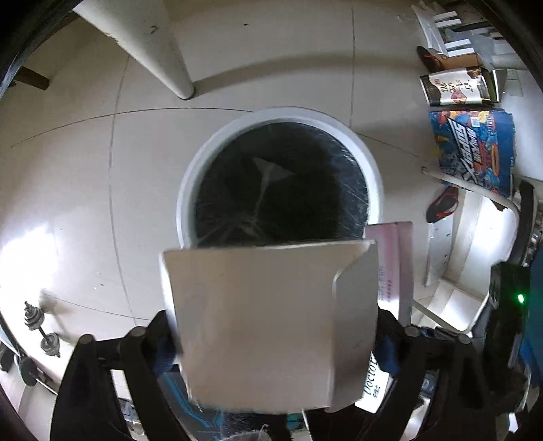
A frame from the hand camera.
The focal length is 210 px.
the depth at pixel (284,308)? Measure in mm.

About 76 millimetres

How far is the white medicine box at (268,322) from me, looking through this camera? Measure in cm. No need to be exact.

About 8 centimetres

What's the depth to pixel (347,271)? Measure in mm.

About 77 millimetres

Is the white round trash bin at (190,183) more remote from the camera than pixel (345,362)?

Yes

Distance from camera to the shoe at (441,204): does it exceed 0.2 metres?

Yes

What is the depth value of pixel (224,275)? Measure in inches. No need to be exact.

About 3 inches

